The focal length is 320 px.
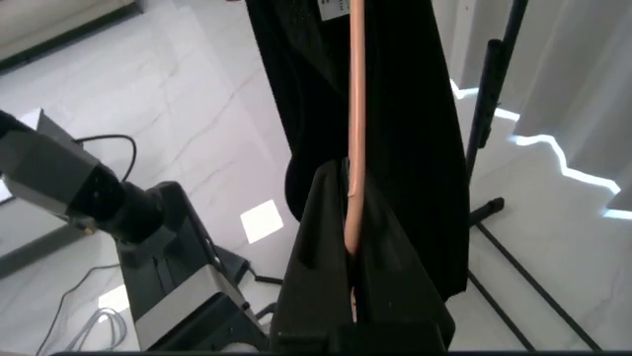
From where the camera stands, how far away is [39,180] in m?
0.369

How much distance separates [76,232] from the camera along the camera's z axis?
154.3 centimetres

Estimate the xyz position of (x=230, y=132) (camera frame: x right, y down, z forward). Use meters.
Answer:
(-0.447, -0.258, 1.698)

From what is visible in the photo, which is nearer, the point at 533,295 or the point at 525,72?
the point at 533,295

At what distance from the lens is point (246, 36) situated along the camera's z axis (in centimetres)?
223.0

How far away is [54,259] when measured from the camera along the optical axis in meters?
1.482

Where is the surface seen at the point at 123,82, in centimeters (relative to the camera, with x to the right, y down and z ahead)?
(-139.5, -71.7, 229.9)

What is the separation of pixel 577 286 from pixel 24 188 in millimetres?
1305

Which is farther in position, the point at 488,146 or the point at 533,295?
the point at 488,146

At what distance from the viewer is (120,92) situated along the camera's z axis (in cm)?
222.8

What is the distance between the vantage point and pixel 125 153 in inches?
71.78

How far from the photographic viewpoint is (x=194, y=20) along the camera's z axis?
2.596 m

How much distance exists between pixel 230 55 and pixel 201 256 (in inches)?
76.64

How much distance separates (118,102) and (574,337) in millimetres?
2631

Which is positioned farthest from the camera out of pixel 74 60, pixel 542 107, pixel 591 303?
pixel 74 60

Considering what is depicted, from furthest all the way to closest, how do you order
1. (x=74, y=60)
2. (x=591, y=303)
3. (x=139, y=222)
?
(x=74, y=60) > (x=591, y=303) > (x=139, y=222)

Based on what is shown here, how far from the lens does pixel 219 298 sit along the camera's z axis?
43.8 centimetres

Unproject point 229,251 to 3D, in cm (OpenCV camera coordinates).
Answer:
(-34.1, 28.8, 128.0)

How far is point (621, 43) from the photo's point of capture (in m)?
0.940

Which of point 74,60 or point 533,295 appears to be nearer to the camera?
point 533,295

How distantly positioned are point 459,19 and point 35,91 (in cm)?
321.8

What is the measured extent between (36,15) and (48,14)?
91 mm

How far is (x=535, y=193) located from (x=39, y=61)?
4.028 meters
